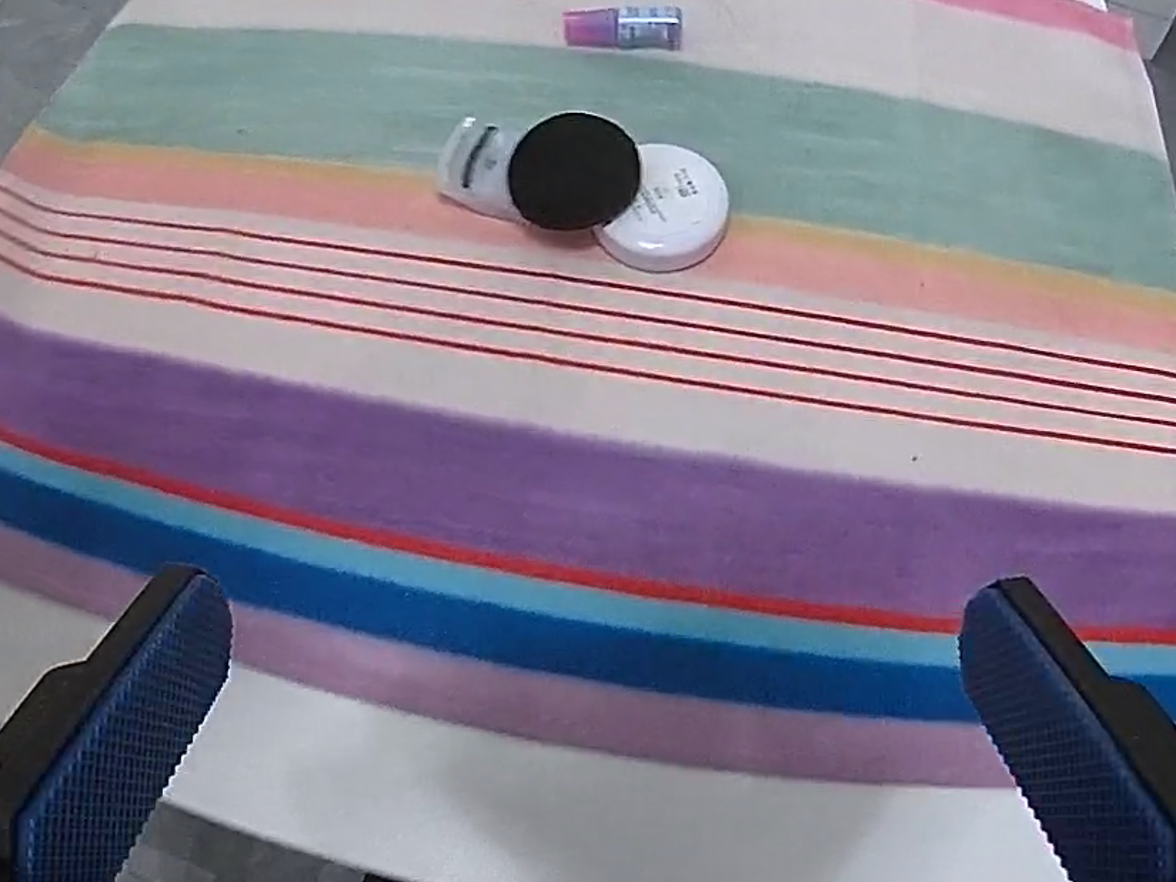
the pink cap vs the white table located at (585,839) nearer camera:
The white table.
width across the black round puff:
0.05 metres.
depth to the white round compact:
0.35 metres.
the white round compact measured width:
0.04 metres.
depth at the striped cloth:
0.33 metres.
